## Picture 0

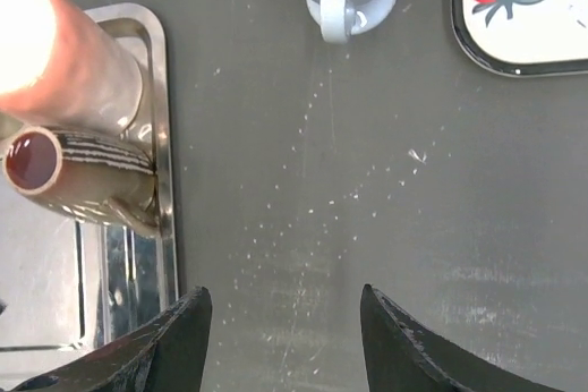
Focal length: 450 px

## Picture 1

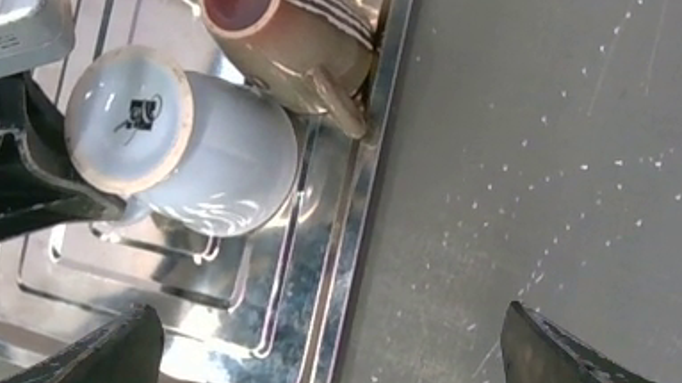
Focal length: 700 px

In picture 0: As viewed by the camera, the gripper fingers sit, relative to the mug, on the right.
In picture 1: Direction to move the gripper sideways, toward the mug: left.
